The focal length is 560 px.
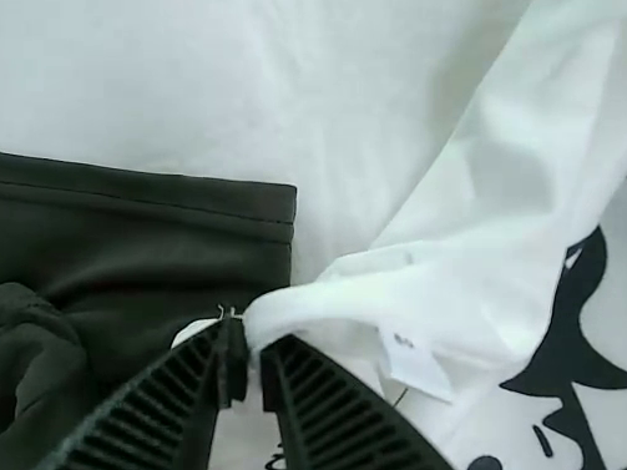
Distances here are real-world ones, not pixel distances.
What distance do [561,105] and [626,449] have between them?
93mm

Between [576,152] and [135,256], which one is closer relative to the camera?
[576,152]

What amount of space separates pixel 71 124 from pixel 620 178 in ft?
0.65

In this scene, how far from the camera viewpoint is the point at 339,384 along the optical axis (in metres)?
0.11

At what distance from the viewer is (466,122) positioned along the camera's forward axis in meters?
0.16

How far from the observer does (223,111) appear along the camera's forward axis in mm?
202

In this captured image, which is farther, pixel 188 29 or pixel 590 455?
pixel 188 29

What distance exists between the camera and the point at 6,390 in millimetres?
194

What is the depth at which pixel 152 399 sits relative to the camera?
101 mm

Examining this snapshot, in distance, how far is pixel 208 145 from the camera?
0.668 feet

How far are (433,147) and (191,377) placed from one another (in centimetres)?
10.4

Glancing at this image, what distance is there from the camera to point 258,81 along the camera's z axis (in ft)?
0.65

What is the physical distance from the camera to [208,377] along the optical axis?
4.39 inches

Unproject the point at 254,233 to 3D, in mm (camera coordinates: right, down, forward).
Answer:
(-19, 0, 179)

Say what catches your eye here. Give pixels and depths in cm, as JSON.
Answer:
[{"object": "dark shirt", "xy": [97, 246], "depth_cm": 21.1}, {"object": "crumpled white shirt", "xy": [481, 207], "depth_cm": 14.9}]

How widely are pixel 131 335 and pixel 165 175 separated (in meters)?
0.06

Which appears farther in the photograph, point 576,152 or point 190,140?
point 190,140

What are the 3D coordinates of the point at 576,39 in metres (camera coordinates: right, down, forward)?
(0.064, -0.048, 0.145)
